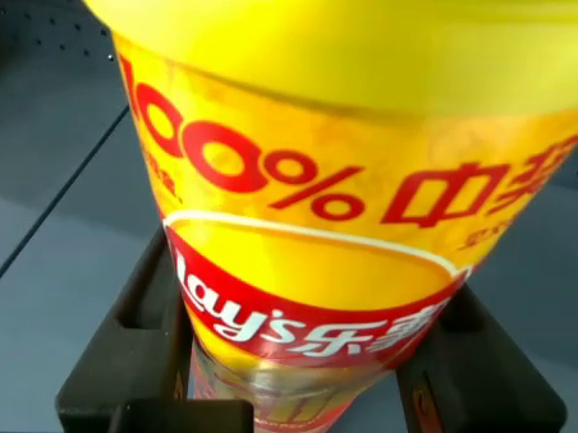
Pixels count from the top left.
From where the picture was taken, pixel (x=431, y=127) is about 4.1 centimeters away.
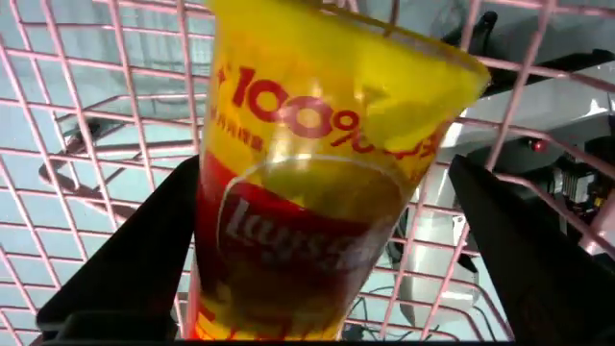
From where the picture was taken, pixel (x=552, y=163) is about 57.8 centimeters away.
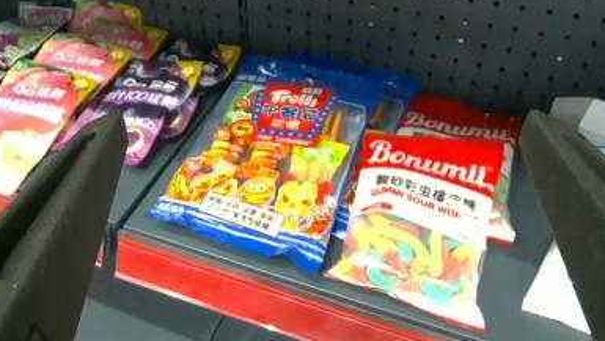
From where the picture was taken, pixel (x=156, y=82) is about 58.1 centimeters away.
